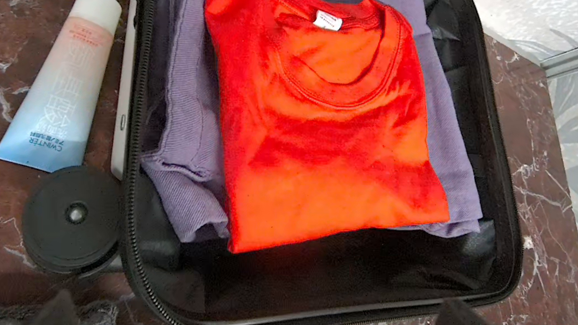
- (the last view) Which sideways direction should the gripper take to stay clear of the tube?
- Right
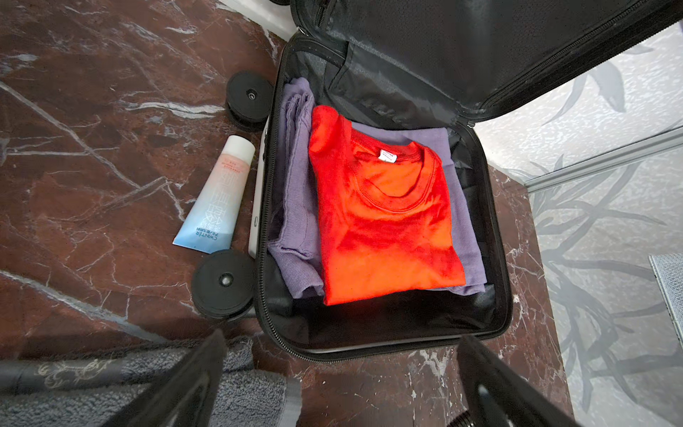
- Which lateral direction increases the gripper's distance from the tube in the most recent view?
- Right
